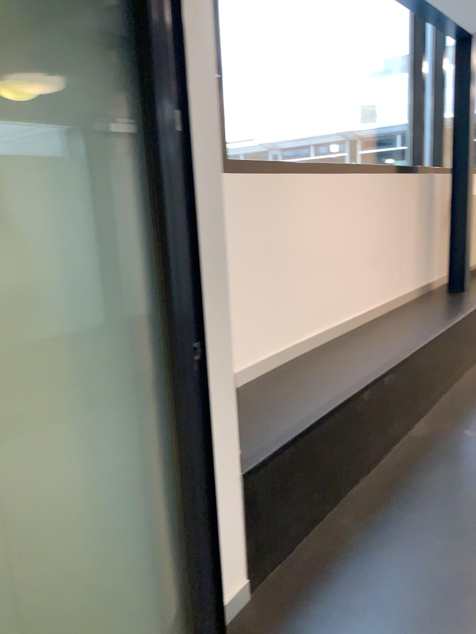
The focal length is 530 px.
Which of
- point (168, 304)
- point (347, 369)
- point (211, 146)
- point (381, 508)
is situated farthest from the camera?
point (347, 369)

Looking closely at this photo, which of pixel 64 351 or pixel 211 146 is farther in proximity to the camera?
pixel 211 146

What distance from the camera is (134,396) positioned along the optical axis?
1.41 metres

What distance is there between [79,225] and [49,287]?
164mm

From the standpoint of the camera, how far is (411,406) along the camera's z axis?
3307 mm

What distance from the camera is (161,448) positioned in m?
1.47

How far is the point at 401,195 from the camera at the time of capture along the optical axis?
4.29m

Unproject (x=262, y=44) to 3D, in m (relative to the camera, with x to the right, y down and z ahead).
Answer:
(0.20, -2.07, 4.11)

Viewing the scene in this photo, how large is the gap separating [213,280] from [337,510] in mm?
1336

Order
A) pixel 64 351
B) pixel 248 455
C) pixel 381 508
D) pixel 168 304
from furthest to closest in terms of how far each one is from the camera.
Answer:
1. pixel 381 508
2. pixel 248 455
3. pixel 168 304
4. pixel 64 351

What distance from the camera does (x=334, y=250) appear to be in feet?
11.4

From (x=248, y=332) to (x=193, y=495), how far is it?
1.33 meters

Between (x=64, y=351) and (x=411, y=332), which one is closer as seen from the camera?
(x=64, y=351)

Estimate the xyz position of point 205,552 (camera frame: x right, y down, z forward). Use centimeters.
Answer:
(-9, 69, 151)

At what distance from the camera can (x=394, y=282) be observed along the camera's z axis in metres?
4.35

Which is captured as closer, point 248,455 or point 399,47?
point 248,455

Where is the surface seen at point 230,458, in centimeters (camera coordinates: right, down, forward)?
(-2, 52, 183)

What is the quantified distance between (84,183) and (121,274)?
25 centimetres

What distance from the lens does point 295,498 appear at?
7.09 feet

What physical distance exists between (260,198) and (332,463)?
4.47 ft

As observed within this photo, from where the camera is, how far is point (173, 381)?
1.41 metres

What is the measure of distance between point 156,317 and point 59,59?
2.05ft

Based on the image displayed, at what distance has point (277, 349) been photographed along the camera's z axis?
3.00 m
